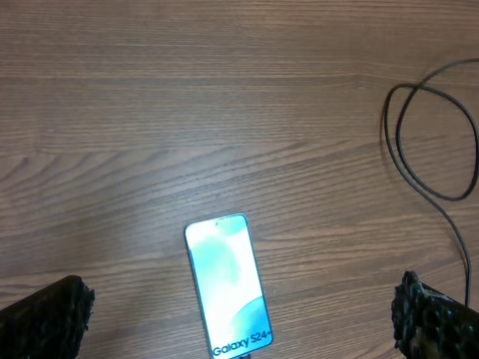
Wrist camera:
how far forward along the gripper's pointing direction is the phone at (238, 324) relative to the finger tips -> 18.9 centimeters.
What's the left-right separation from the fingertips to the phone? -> 0.9 centimeters to the left.
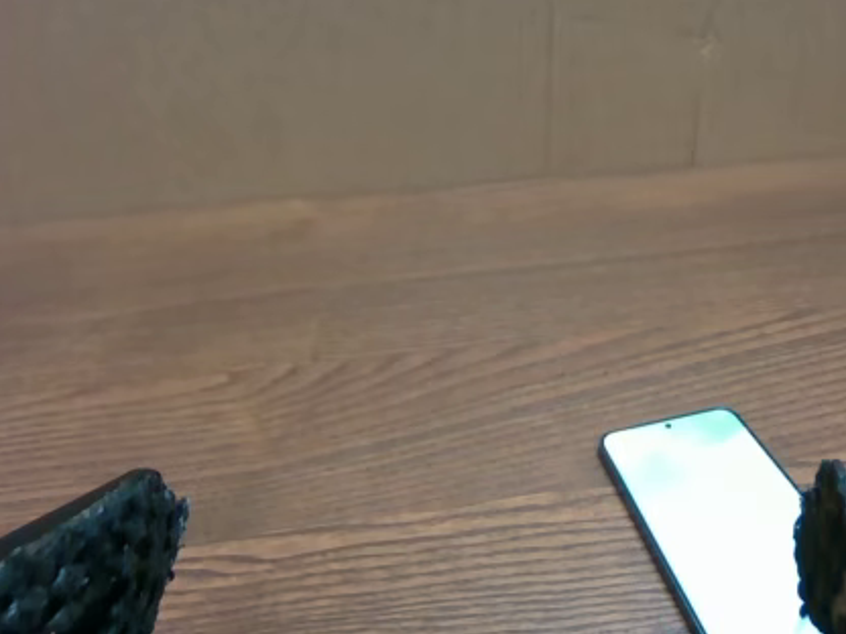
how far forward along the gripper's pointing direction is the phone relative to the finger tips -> 15.0 centimeters.
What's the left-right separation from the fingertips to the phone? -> 9.5 centimeters to the right.
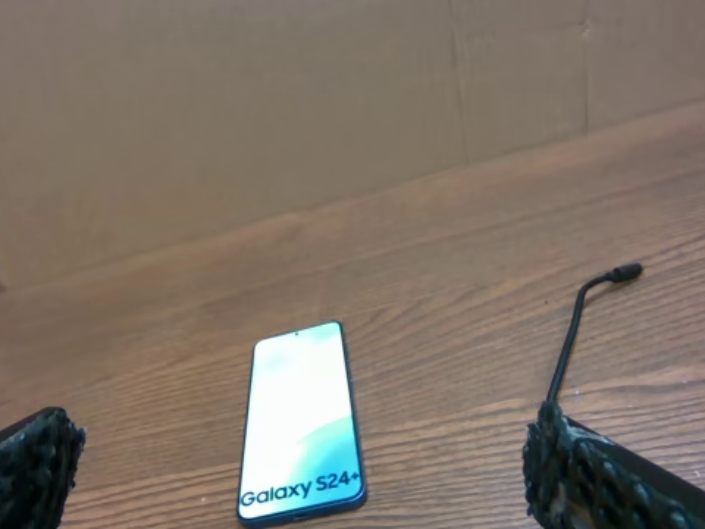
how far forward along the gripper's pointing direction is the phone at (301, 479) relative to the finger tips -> 11.9 centimeters.
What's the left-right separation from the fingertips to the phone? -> 0.3 centimeters to the left.
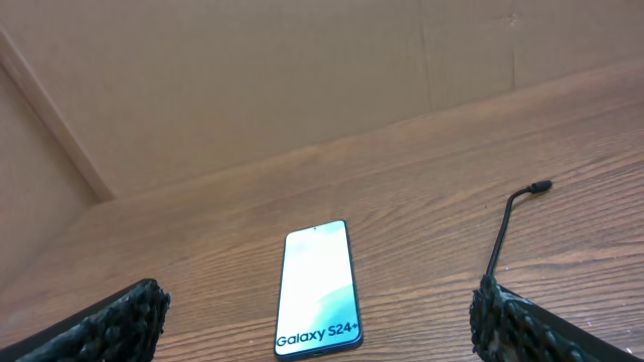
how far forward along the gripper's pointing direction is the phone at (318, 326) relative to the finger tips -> 12.1 centimeters.
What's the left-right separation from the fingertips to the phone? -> 0.3 centimeters to the left.
